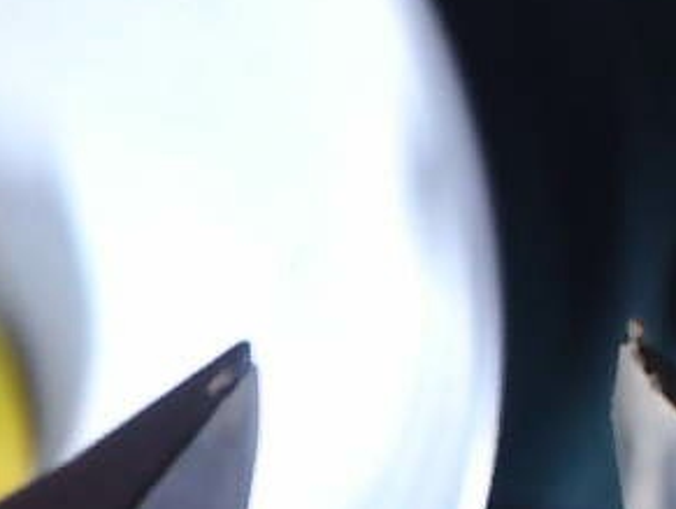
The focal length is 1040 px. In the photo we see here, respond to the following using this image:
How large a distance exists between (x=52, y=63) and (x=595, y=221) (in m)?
0.10

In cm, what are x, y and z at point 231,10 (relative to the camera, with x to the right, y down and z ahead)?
(-1.7, -3.8, 16.4)

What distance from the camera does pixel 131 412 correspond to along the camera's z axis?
20.7 centimetres

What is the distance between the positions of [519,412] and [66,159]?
0.312 ft

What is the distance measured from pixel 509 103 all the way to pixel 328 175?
3.2 cm

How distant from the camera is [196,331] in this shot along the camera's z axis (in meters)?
0.19

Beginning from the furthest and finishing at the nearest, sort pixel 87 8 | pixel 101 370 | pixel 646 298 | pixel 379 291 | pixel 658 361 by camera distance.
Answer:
pixel 101 370 > pixel 87 8 > pixel 379 291 > pixel 646 298 > pixel 658 361

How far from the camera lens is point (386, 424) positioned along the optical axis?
0.17 metres

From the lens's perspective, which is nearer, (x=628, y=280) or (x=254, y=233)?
(x=628, y=280)

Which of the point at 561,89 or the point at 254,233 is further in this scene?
the point at 254,233

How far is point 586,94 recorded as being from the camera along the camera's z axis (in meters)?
0.14

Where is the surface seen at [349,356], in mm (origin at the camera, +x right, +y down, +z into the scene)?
(2, 16, 170)

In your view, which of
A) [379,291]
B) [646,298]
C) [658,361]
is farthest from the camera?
[379,291]

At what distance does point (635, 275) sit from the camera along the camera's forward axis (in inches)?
5.60

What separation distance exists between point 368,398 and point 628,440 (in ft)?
0.17

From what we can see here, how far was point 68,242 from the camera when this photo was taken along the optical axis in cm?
20.4

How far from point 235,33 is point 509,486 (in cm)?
8.3

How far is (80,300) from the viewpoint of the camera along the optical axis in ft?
0.68

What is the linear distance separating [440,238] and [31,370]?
106 mm

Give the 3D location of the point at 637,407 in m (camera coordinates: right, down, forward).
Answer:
(0.035, 0.018, 0.121)

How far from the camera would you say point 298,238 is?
0.558 feet

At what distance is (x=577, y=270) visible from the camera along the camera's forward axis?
14.7 centimetres

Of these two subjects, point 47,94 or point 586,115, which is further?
point 47,94
